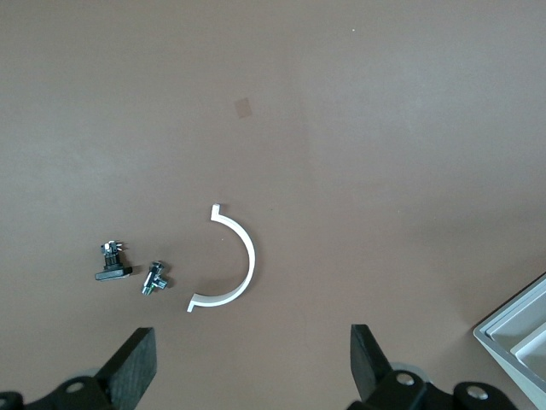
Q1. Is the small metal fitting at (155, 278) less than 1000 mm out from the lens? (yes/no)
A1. yes

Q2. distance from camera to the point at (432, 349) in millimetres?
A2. It's 598 mm away.

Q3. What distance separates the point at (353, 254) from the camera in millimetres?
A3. 574 mm or so.

